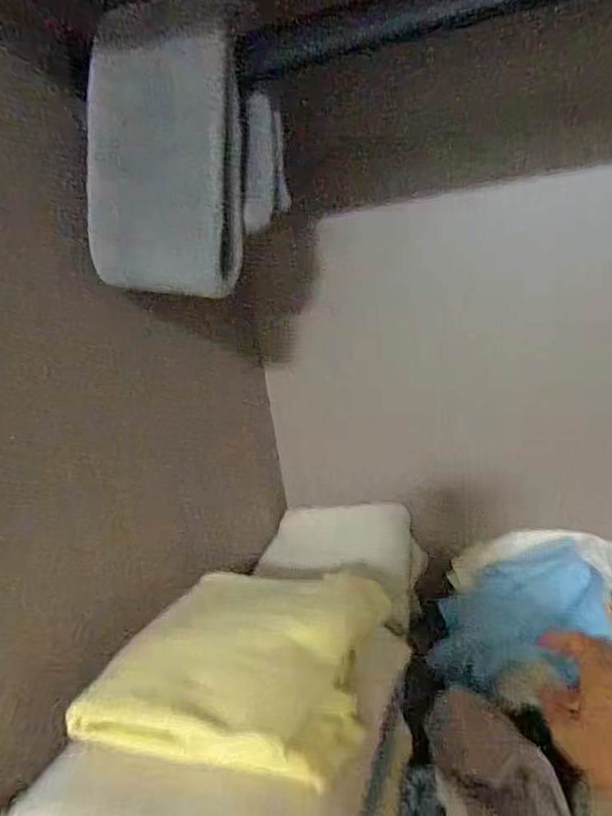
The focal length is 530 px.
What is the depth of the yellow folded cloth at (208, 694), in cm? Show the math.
Endpoints: (65, 728), (363, 730)
Actual span ≈ 25.2 cm
Apparent span = √((363 − 65)² + (730 − 728)²) = 298 px
Depth = focal length × actual span ÷ apparent span = 530 × 25.2 ÷ 298 = 44.8 cm
